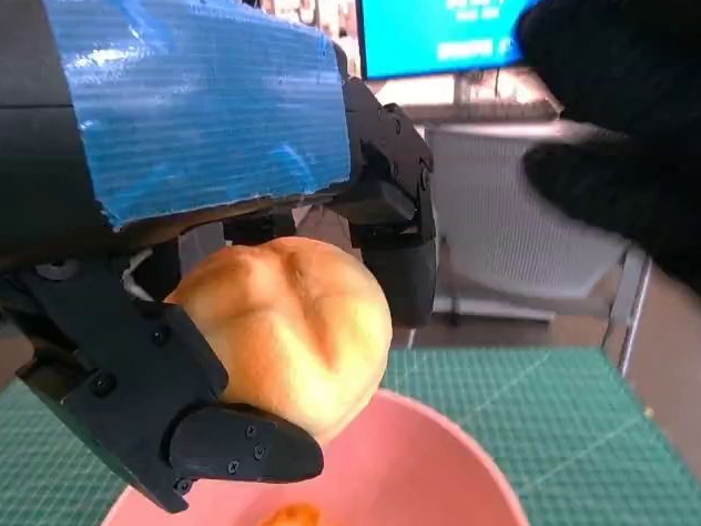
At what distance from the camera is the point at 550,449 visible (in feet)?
1.124

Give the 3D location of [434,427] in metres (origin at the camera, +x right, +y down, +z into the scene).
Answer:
(0.049, 0.096, 0.252)

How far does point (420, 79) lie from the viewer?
1.119 metres

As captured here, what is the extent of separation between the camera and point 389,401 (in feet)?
0.884

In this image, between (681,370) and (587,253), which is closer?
(587,253)

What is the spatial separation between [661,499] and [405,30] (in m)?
1.024

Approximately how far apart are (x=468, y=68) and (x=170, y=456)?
3.836 ft

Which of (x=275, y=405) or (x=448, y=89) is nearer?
(x=275, y=405)

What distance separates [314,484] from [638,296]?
0.956 m

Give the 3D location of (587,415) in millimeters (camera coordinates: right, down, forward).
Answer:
(204, 131, 372)

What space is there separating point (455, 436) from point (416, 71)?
1.019 meters

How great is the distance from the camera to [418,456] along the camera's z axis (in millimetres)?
260

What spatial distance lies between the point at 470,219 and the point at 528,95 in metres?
0.549

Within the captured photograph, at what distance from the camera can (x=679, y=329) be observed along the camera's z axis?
1.493 m

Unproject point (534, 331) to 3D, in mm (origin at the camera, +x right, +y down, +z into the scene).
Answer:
(626, 233, 1480)

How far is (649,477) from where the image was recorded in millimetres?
318

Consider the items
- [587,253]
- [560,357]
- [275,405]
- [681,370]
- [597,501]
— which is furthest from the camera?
[681,370]

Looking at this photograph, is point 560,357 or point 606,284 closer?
point 560,357

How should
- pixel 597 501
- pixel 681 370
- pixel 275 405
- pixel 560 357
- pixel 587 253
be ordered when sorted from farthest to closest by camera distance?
pixel 681 370 > pixel 587 253 > pixel 560 357 > pixel 597 501 > pixel 275 405

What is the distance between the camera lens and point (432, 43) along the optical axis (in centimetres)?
104.8

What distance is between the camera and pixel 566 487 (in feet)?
1.029

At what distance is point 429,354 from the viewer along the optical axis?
0.451 meters

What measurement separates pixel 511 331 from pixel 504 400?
117.2 cm
